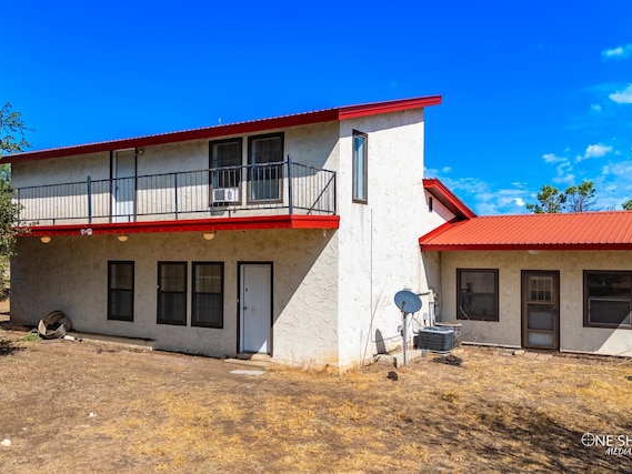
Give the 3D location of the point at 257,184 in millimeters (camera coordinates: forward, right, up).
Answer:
(12686, -1375, 1220)

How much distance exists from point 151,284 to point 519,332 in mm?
9841

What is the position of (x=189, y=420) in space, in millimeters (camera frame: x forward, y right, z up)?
(8131, -1896, -2743)

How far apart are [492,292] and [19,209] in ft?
41.7

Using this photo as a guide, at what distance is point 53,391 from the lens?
989 cm

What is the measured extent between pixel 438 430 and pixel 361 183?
6.14 m

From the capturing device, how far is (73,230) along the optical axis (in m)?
13.9

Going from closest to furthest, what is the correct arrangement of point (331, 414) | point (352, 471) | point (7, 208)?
point (352, 471) < point (331, 414) < point (7, 208)

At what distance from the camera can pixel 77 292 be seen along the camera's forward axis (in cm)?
1584

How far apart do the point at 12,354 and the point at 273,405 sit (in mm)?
7676

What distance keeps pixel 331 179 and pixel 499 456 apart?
649 cm

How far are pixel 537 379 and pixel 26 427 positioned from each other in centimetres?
931

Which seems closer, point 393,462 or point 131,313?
point 393,462

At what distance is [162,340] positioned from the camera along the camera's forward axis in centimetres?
1407

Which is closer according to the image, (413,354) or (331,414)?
(331,414)

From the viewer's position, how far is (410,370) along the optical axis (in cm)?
1186

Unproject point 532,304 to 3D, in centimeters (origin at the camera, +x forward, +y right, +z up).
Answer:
(1441, 574, -180)

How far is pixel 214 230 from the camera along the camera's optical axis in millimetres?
11888

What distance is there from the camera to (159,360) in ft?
41.9

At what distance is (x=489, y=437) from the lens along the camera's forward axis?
754 centimetres

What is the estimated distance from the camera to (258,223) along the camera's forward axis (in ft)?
36.4

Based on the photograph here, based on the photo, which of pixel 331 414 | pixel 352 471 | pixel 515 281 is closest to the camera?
pixel 352 471

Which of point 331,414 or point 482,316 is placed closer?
point 331,414
